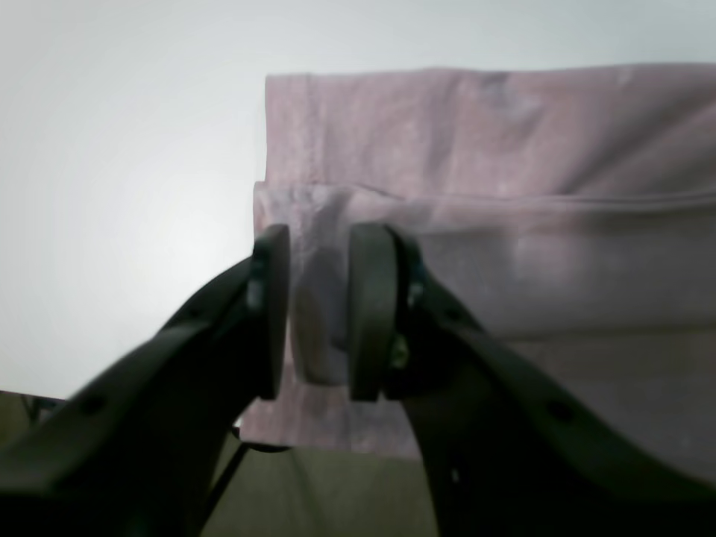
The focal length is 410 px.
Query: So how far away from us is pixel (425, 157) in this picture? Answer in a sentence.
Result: The estimated depth of pixel (425, 157) from the camera is 163 mm.
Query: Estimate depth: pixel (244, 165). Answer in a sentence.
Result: The distance between the lens and pixel (244, 165) is 169 mm.
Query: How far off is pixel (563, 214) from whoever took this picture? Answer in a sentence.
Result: From the viewpoint of this photo, pixel (563, 214) is 161 mm away.
